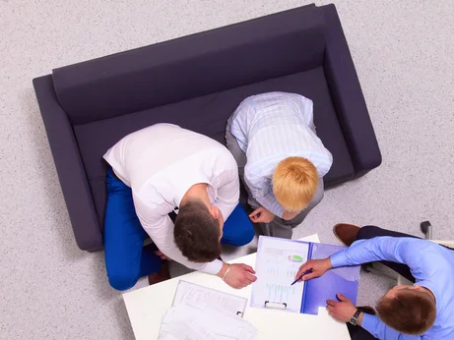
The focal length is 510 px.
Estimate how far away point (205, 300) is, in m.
2.172
